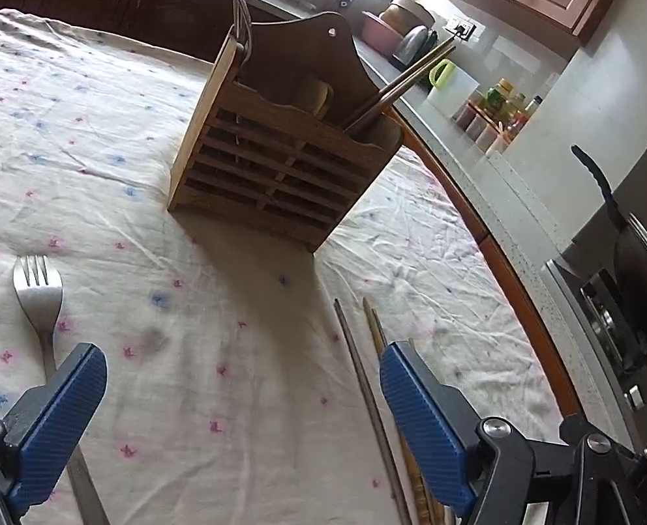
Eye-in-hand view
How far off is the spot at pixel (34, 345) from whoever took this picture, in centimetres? roughly 16.9 centimetres
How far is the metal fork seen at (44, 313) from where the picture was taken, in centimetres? roughly 17.4 centimetres
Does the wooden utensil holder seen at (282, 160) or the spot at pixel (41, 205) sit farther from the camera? the wooden utensil holder seen at (282, 160)
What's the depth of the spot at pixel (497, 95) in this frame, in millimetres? roughly 1278 millimetres
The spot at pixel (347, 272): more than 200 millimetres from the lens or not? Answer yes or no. yes
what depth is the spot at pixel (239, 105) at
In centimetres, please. roughly 25.2 centimetres
